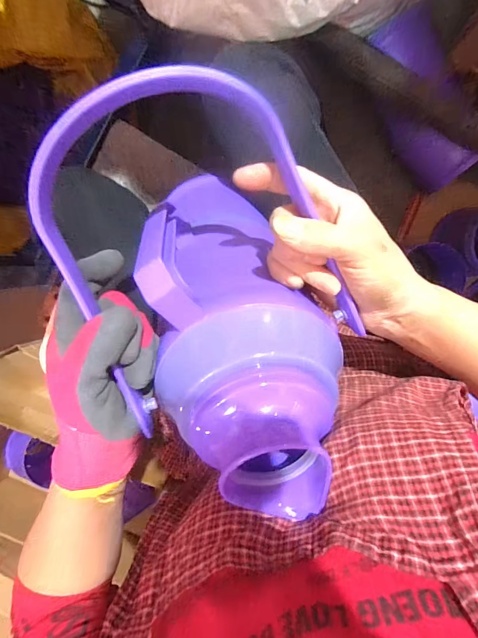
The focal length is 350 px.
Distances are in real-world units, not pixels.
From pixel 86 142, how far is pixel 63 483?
24.58 inches

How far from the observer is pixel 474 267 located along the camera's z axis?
0.70 meters

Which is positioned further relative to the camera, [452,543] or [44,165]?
[44,165]

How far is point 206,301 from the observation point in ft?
0.84

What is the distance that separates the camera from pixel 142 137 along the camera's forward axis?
670 millimetres

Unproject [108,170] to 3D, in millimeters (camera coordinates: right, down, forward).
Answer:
(-257, -292, 691)

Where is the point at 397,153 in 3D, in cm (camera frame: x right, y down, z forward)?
(35.5, -37.2, 78.6)

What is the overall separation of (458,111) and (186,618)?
851 millimetres

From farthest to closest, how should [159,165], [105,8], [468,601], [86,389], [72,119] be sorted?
[105,8] > [159,165] > [86,389] > [72,119] > [468,601]

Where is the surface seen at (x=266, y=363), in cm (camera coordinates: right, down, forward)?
(2.0, 3.2, 25.2)

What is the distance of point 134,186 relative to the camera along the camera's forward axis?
2.296 feet

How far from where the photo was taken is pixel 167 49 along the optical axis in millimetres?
688

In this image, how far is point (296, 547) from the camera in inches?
8.17

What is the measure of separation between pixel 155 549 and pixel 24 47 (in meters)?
0.84

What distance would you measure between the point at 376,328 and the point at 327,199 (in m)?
0.10

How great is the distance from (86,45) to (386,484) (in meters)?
0.85

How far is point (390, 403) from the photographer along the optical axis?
251 millimetres

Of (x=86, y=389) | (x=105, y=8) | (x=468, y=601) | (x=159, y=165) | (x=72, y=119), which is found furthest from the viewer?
(x=105, y=8)

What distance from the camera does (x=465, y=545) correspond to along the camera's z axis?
16.1 centimetres

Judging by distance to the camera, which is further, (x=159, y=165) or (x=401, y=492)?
(x=159, y=165)

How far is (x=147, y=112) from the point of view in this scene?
0.76 metres

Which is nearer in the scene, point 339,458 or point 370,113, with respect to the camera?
point 339,458

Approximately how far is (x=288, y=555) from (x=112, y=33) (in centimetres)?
103.1
